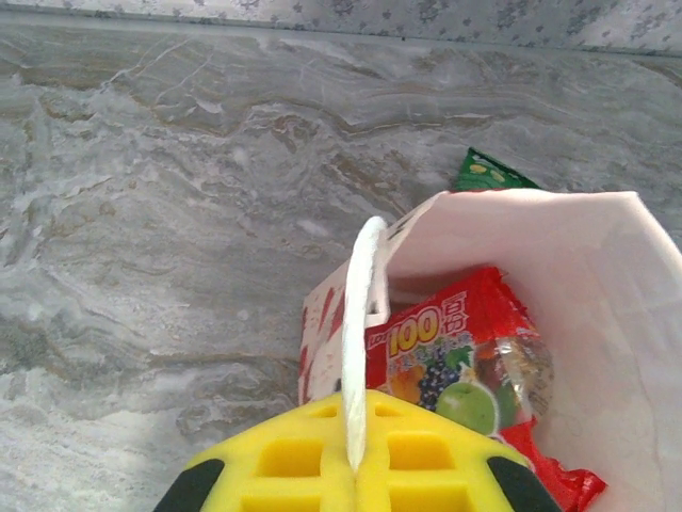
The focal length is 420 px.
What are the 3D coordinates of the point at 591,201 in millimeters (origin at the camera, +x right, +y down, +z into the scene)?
(123, -28, 208)

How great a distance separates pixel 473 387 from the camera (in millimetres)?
243

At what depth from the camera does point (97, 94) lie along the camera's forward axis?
437 millimetres

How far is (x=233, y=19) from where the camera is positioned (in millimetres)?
512

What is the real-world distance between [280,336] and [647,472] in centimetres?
28.7

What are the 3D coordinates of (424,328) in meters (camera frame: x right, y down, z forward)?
(0.054, 0.049, 0.289)

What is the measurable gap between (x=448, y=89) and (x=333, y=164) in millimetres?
200

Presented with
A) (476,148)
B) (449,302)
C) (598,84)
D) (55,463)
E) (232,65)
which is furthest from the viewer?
(598,84)

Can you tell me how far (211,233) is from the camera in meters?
0.41

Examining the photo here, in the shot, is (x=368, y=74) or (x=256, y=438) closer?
(x=256, y=438)

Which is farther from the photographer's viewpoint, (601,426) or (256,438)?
(601,426)

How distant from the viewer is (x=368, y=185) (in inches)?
18.51

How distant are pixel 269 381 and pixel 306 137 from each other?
0.27 m

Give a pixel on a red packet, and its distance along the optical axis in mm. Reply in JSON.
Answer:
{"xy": [459, 353], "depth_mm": 260}

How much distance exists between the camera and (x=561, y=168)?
53.8 centimetres

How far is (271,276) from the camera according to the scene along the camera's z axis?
0.41 metres

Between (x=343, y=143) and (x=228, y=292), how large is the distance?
0.700 feet

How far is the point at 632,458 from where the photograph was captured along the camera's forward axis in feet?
0.76
